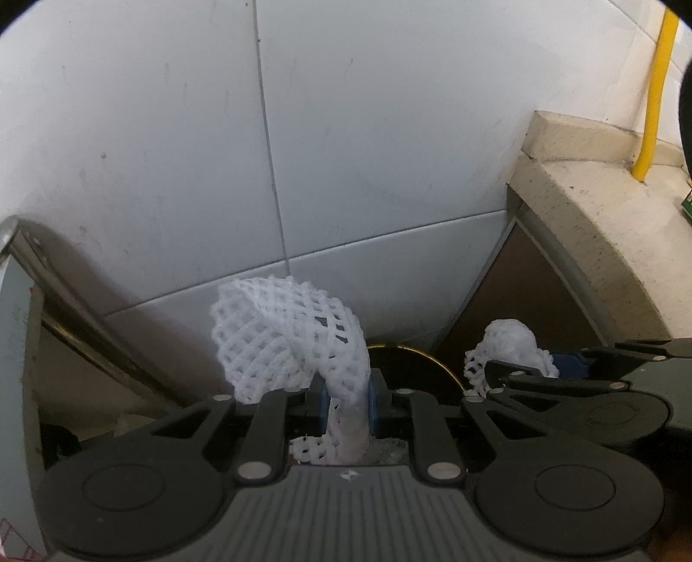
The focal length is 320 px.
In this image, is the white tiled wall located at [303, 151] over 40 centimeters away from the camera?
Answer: no
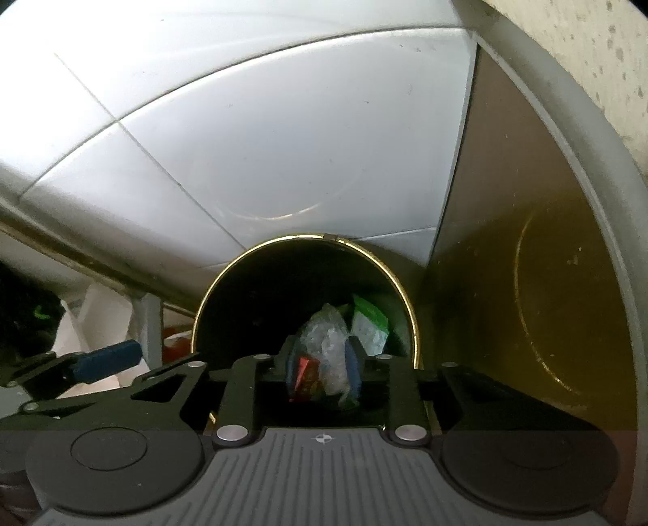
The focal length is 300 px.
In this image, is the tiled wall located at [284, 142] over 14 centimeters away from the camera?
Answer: yes
